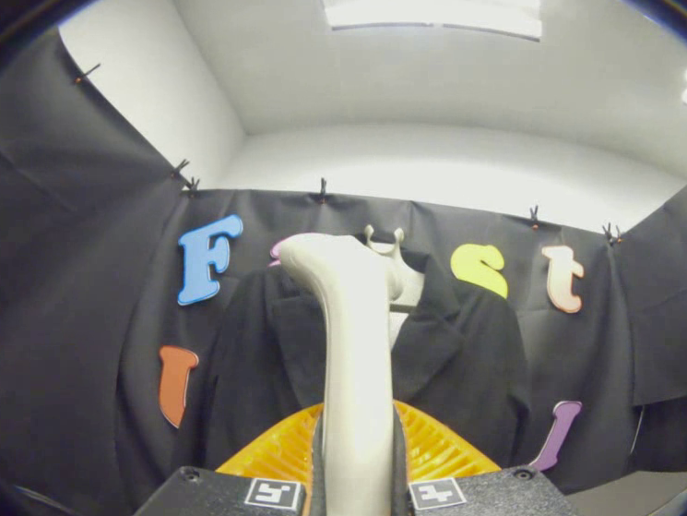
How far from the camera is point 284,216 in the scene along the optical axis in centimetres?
105.9

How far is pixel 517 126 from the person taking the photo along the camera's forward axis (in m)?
1.60

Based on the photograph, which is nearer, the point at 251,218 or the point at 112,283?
the point at 112,283

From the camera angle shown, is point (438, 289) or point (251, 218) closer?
point (438, 289)

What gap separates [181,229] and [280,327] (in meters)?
0.87

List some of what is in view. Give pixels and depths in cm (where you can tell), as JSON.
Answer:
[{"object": "white hanger", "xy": [396, 246]}, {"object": "white garment steamer", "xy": [353, 380], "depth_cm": 11.0}, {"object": "black jacket", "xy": [474, 361], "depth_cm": 30.9}, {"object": "ceiling light panel", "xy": [429, 2]}]

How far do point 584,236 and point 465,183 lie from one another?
68.2cm

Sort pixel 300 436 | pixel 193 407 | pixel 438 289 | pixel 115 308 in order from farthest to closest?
pixel 115 308 > pixel 438 289 > pixel 193 407 > pixel 300 436

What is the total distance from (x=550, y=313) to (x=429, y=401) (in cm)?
76.0

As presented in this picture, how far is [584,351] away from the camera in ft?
2.26

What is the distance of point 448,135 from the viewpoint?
167.7 centimetres

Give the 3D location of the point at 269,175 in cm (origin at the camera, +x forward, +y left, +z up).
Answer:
(173.3, 45.6, 58.4)

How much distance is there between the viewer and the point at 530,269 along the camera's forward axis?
2.864 feet

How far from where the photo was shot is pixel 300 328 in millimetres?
325

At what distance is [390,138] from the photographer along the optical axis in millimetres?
1742

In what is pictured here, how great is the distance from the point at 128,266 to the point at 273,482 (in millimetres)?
962

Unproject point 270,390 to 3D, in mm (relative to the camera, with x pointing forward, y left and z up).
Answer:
(292, 84, -165)

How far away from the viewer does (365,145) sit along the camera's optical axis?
1.74 metres
